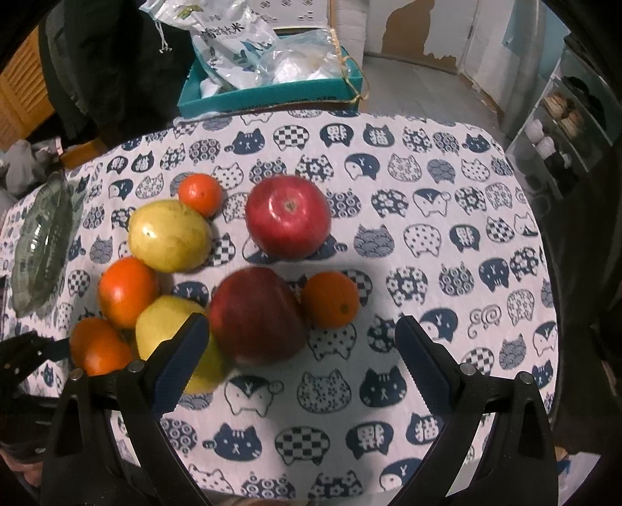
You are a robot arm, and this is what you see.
Input: If the gripper picked up the orange at [329, 297], would it bring it closer to the camera or farther from the camera to place it at the teal bin at [318, 90]?
[a] farther [b] closer
Output: a
Input: Image question: is the red apple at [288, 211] up or down from the teal bin at [318, 90]?
[a] up [b] down
Output: b
Input: Is the red apple narrow enough to fit between fingers that open to 10 centimetres?
[a] Yes [b] No
Output: a
Input: in the picture, is the red apple down or up relative to the orange at [329, 297]?
[a] up [b] down
Output: a
Input: If someone dragged the teal bin at [318, 90] to the red apple, would that drag bring the object closer to the camera or farther from it?
[a] closer [b] farther
Output: a
